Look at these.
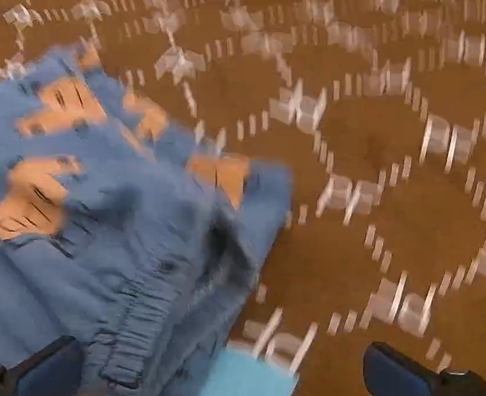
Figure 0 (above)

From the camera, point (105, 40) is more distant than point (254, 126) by 3 inches.
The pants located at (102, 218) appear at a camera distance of 7 inches.
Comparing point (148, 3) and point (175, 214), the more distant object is point (148, 3).
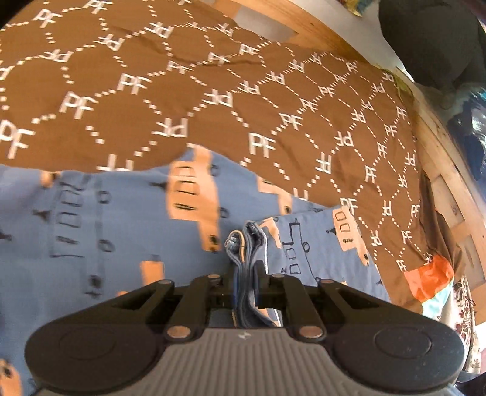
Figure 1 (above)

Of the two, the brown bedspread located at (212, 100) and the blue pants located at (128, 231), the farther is the brown bedspread.
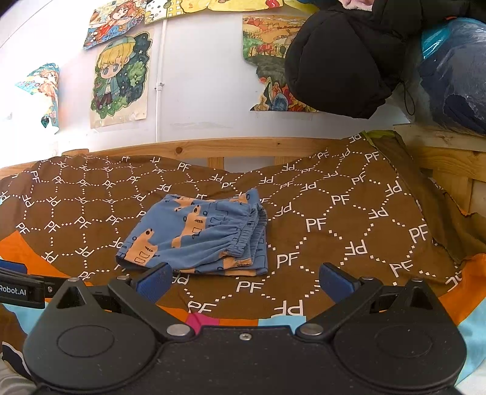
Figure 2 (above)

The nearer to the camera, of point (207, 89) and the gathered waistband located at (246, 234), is the gathered waistband located at (246, 234).
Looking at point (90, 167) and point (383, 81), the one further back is point (90, 167).
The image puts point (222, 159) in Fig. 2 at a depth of 25 inches.
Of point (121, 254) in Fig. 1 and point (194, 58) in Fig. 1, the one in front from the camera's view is point (121, 254) in Fig. 1.
